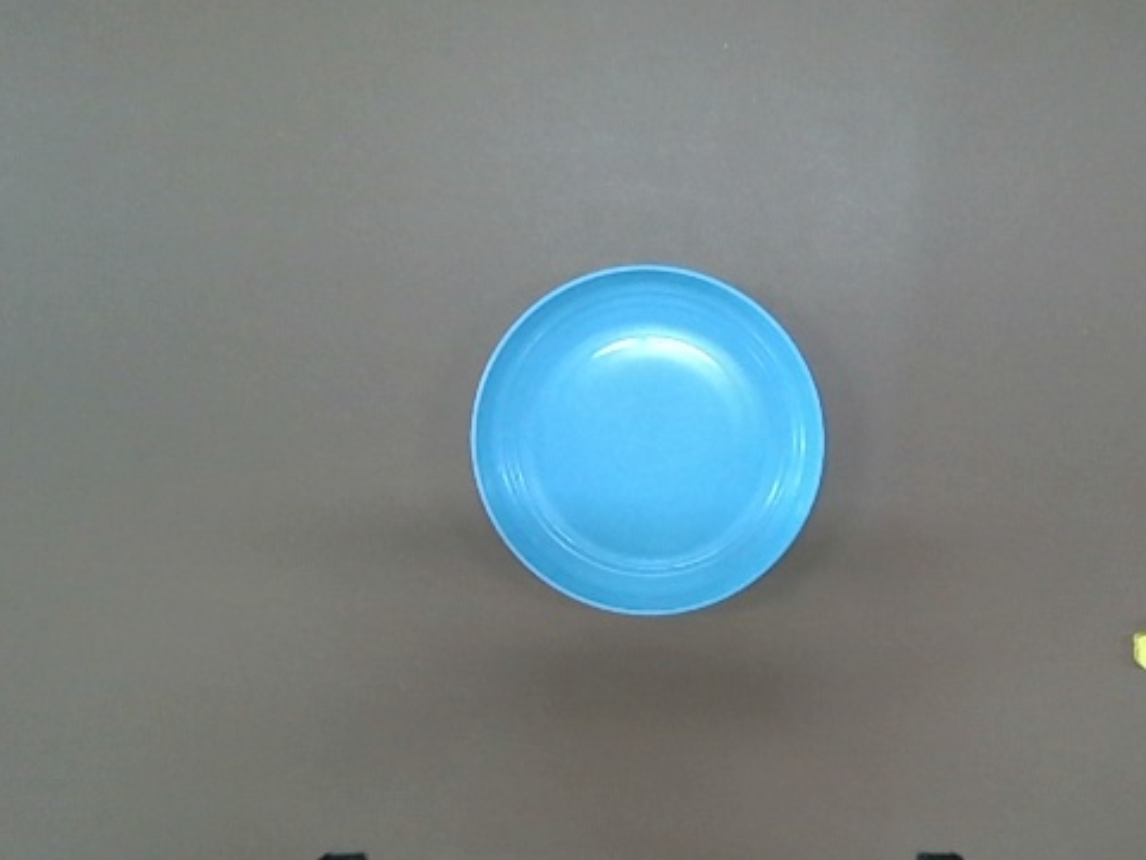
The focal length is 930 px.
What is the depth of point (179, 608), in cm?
55.6
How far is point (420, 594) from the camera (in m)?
0.558
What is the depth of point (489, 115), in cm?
50.4
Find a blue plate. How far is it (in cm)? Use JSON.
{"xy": [644, 408], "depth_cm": 53.0}
